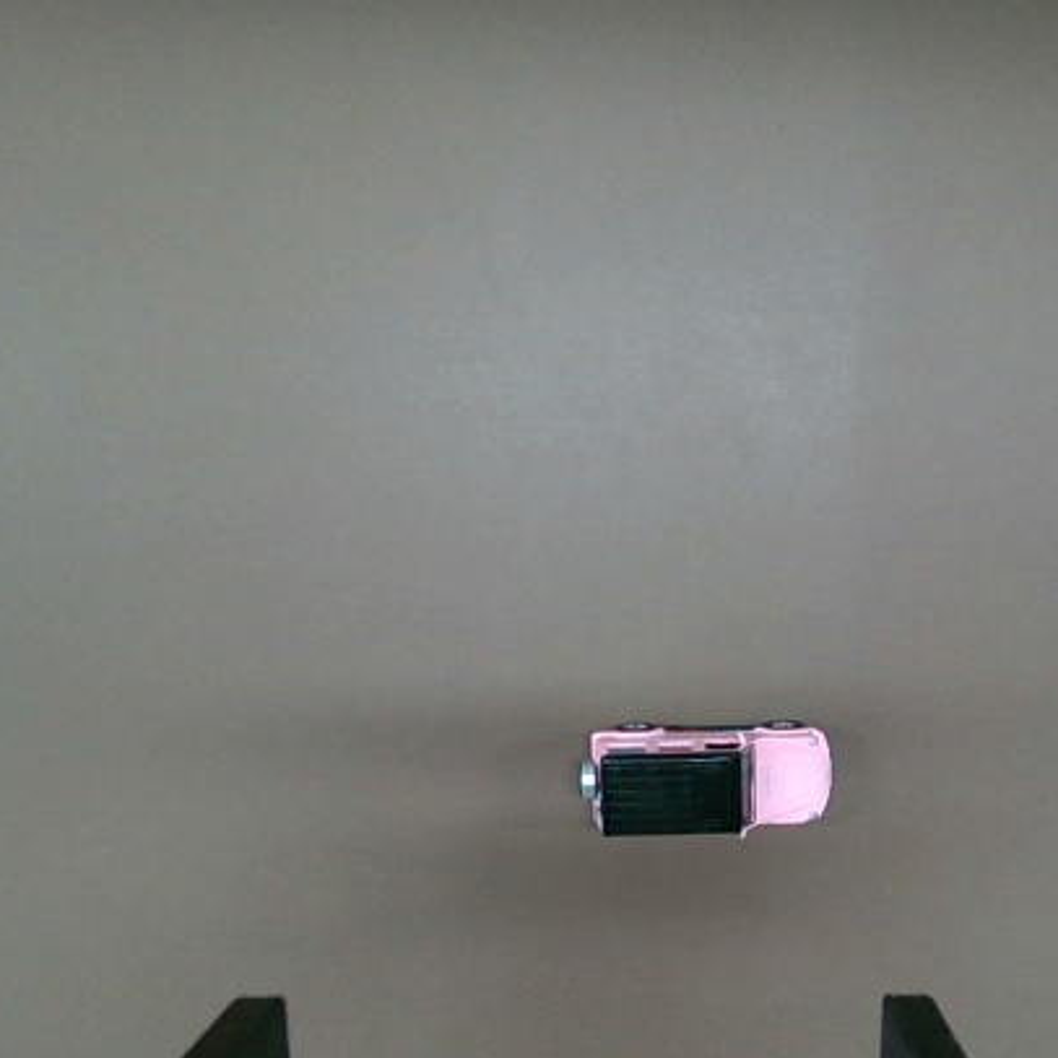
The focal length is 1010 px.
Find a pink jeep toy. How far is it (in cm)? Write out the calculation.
Location: (651, 781)
Edge pixels: (580, 781), (830, 777)
Apparent span = √((830 − 580)² + (781 − 777)²) = 250 px
Real span ≈ 12.9 cm
Depth = focal length × real span / apparent span = 1010 × 12.9 / 250 = 52.1 cm
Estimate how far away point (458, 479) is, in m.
0.529
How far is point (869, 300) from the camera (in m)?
0.521
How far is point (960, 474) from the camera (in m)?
0.533
